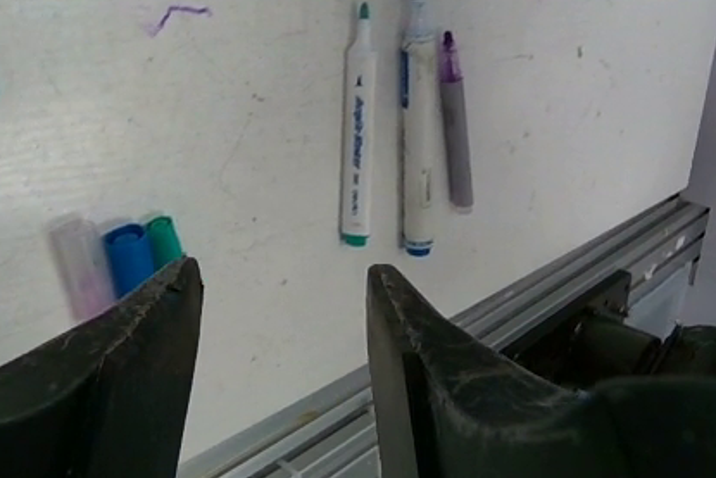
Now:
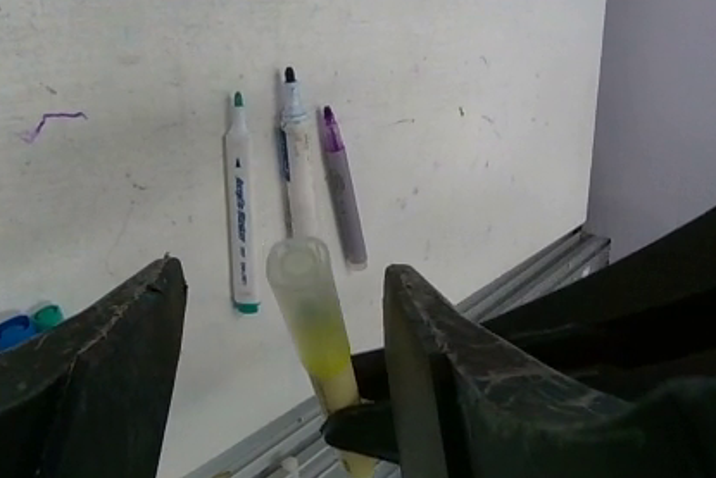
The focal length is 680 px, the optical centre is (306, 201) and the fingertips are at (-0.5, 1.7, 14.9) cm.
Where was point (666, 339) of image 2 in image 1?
out of view
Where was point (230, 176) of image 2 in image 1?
[349, 96]
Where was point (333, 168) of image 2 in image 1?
[447, 100]
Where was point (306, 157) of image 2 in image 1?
[427, 82]
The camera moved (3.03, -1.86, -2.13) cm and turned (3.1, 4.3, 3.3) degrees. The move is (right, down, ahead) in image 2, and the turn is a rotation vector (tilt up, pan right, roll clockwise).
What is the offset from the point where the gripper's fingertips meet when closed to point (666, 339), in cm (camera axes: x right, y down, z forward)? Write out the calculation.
Same point in image 1: out of view, so can't triangulate
Estimated depth ≈ 16.5 cm
Right of the camera = (x − centre x) × depth ÷ focal length = (666 − 306) × 16.5 ÷ 680 = 8.7 cm
Down from the camera = (y − centre y) × depth ÷ focal length = (339 − 201) × 16.5 ÷ 680 = 3.3 cm
From the fingertips = (right, down, depth) − fingertips = (8.7, 3.3, 16.5) − (-0.5, 1.7, 14.9) = (9.2, 1.6, 1.6) cm
Between the fingers? no
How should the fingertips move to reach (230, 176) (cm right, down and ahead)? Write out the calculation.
Same point in image 1: (349, 96)
Lens distortion: small
Without the rotation = (349, 96) rotated by (-3.1, -4.3, -3.3) degrees = (293, 133)
Parallax in x = 293 − 230 = 63 px
Pixels from centre = 293 − 306 = -13 px
Depth = (focal length × move right − pixels from centre × move ahead) ÷ parallax = (680 × 3.03 − (-13) × (-2.13)) ÷ 63 = (2060.4 − 27.69) ÷ 63 = 2032.71 ÷ 63 = 32.3 cm
Right of the camera = (x − centre x) × depth ÷ focal length = (230 − 306) × 32.3 ÷ 680 = -3.6 cm
Down from the camera = (y − centre y) × depth ÷ focal length = (176 − 201) × 32.3 ÷ 680 = -1.2 cm
From the fingertips = (right, down, depth) − fingertips = (-3.6, -1.2, 32.3) − (-0.5, 1.7, 14.9) = (-3.1, -2.9, 17.4) cm
Between the fingers? no
